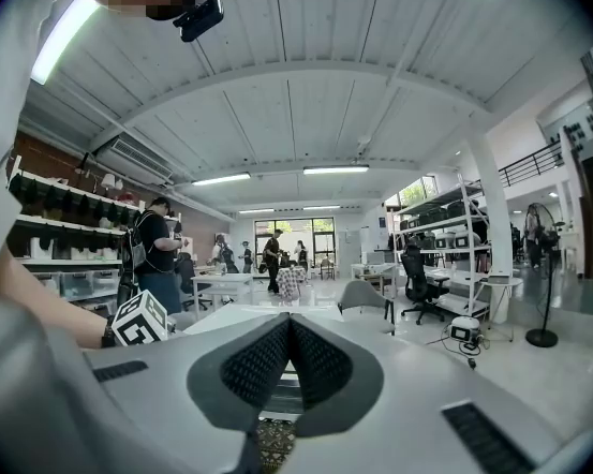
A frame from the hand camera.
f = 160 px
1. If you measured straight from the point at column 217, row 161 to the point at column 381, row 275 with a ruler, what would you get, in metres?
It's about 4.006 m.
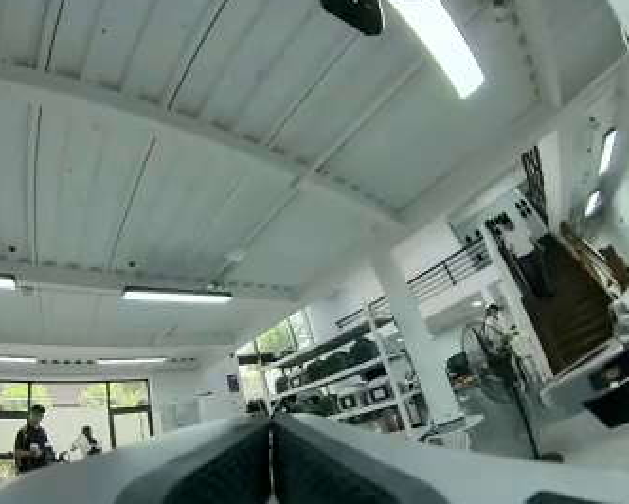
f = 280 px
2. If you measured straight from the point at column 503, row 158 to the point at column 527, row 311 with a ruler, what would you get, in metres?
It's about 2.983 m.
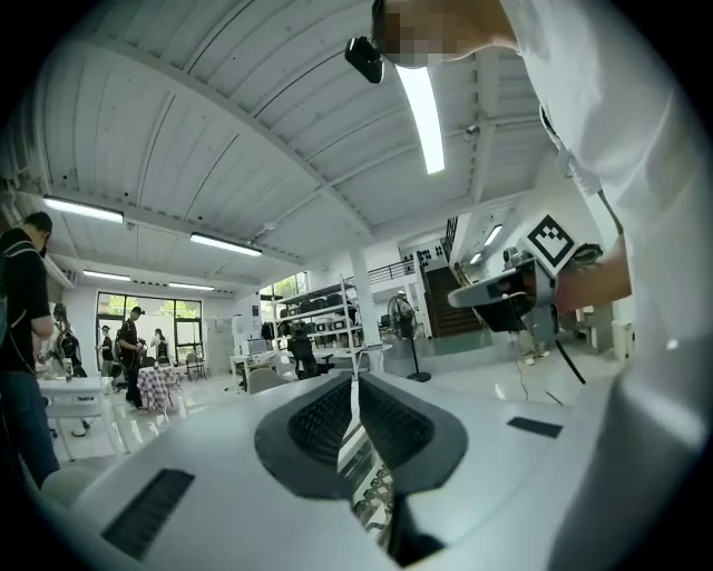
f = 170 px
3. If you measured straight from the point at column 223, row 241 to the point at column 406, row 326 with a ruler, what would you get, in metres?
It's about 3.247 m.
